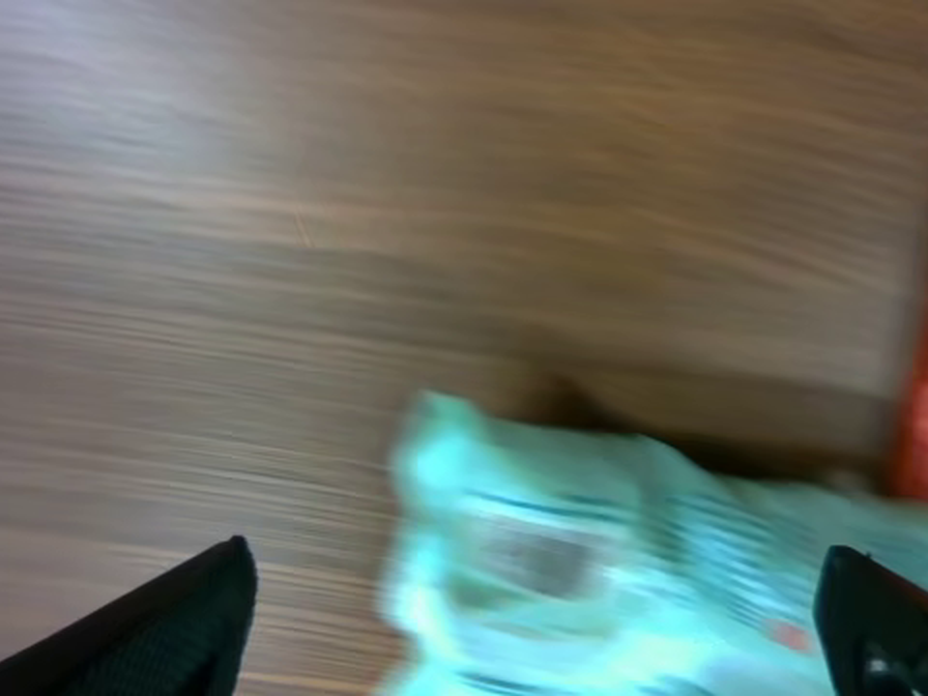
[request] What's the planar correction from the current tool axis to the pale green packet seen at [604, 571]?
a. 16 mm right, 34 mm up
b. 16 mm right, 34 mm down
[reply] b
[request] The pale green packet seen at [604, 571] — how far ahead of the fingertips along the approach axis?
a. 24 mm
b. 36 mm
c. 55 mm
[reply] b
